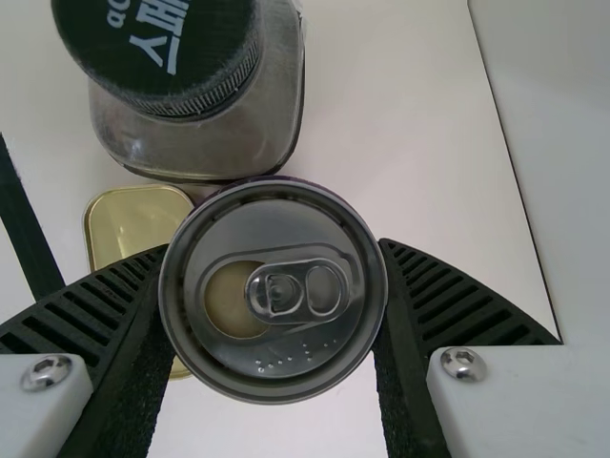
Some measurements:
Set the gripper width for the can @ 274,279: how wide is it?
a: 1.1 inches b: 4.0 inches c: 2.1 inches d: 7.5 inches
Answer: c
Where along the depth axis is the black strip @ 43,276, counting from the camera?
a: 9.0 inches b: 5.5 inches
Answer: a
